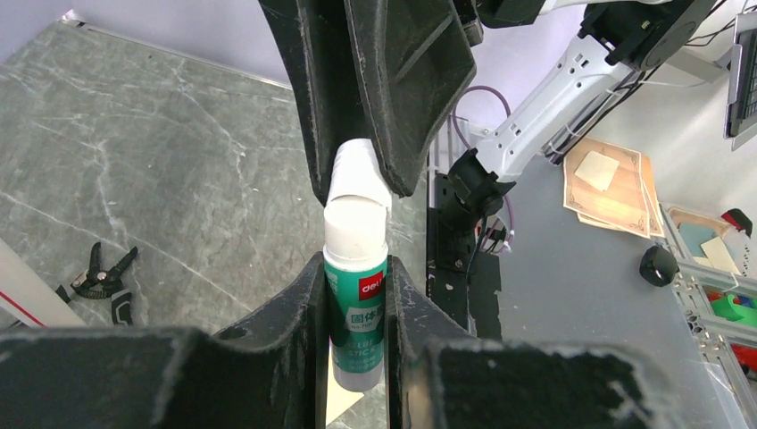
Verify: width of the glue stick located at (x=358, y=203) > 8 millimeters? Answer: yes
